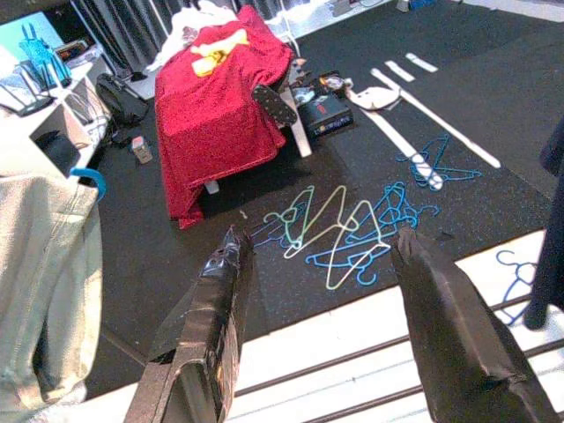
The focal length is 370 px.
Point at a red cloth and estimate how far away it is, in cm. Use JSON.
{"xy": [216, 134], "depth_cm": 121.8}
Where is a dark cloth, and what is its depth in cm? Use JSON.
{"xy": [549, 278], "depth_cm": 67.7}
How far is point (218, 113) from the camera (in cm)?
120.4
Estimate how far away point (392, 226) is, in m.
1.113
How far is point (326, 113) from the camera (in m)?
1.606
